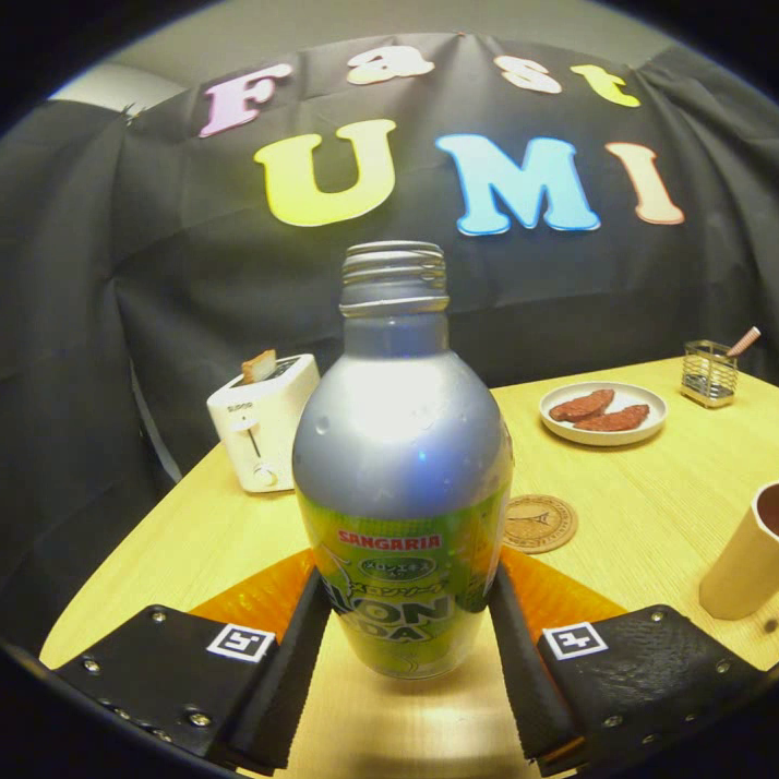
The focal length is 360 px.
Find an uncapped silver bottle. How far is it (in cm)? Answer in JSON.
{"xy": [402, 458], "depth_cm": 7.8}
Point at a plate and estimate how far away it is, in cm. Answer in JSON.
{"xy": [602, 414], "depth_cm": 49.4}
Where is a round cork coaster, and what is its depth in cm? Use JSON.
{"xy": [540, 524], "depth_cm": 31.6}
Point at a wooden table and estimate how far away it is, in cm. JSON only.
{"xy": [661, 513], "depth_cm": 28.1}
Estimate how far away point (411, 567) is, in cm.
8.5
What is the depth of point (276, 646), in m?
0.07
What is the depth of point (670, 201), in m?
0.59
